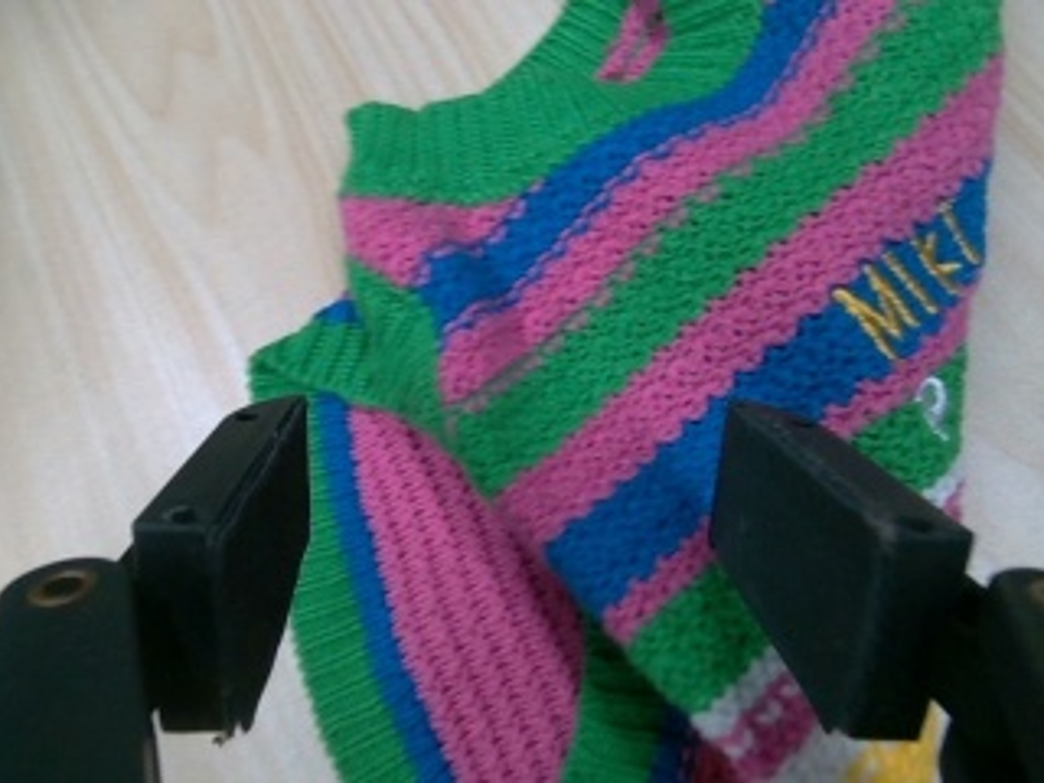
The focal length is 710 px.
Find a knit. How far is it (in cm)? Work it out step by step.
Location: (667, 230)
Edges: (256, 389), (960, 389)
Size in the image = 960 - 256 = 704 px
Actual size: about 14.5 cm
Depth = focal length * actual size / size in the image = 710 * 14.5 / 704 = 14.6 cm
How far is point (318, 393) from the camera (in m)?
0.169
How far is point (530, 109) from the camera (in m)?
0.165
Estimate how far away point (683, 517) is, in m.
0.112
